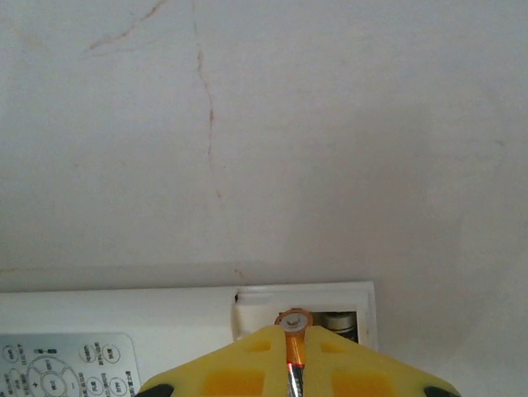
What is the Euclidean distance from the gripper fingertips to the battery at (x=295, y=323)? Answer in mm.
7 millimetres
